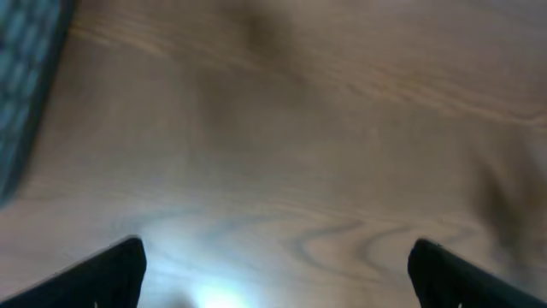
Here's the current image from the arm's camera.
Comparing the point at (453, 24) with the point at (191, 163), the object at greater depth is the point at (453, 24).
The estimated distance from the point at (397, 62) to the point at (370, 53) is 4.9 centimetres.
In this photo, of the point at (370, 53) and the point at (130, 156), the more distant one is the point at (370, 53).
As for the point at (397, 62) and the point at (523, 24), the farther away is the point at (523, 24).
